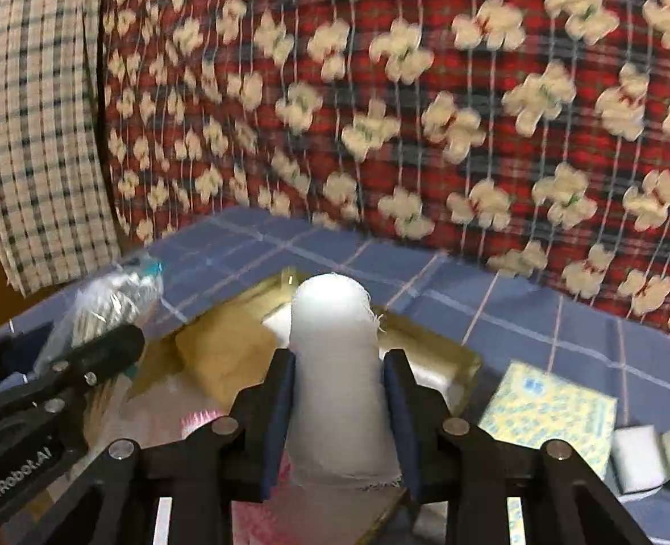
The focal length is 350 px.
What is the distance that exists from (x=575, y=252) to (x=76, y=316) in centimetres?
45.9

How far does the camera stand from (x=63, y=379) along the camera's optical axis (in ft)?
0.29

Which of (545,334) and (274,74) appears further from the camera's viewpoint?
(274,74)

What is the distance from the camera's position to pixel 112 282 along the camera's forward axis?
152 millimetres

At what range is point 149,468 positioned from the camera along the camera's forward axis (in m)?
0.06

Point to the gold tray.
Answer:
[468, 362]

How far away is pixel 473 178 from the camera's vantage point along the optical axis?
1.195 feet

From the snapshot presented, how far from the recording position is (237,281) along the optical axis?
0.40 m

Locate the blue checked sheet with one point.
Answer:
(646, 350)

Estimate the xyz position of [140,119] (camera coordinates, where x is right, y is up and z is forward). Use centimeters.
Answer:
(-45.8, 35.7, 67.3)

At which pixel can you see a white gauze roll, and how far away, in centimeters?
[336,378], 10.5 centimeters

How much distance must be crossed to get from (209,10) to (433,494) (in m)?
0.64

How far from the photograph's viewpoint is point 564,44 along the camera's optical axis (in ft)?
0.76

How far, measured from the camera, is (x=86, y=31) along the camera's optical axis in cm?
55.5

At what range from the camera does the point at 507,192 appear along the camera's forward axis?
350 millimetres

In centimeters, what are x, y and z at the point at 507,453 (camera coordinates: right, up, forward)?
(4.2, -4.4, 6.9)

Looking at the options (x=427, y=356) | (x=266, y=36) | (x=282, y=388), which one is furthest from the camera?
(x=266, y=36)

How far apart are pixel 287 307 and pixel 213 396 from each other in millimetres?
132

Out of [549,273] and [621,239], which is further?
[549,273]

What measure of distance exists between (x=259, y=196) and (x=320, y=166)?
0.18 m

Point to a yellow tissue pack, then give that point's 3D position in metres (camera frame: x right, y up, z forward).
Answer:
(549, 411), at (0.132, -0.086, 0.174)
